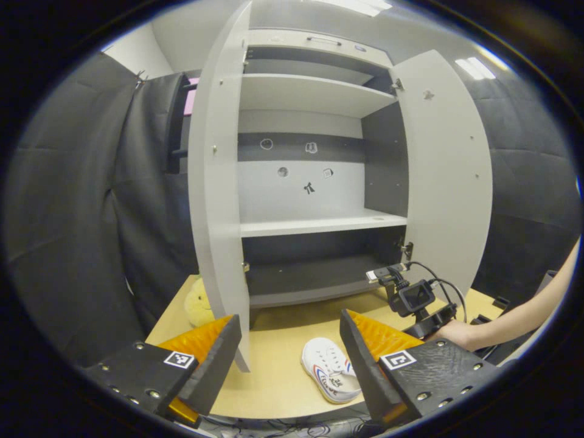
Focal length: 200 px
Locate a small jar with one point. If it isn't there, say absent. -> absent
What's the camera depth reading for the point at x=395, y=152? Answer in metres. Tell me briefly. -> Its depth is about 0.518 m.
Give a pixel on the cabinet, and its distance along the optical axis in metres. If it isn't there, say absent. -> x=322, y=225, 0.433 m
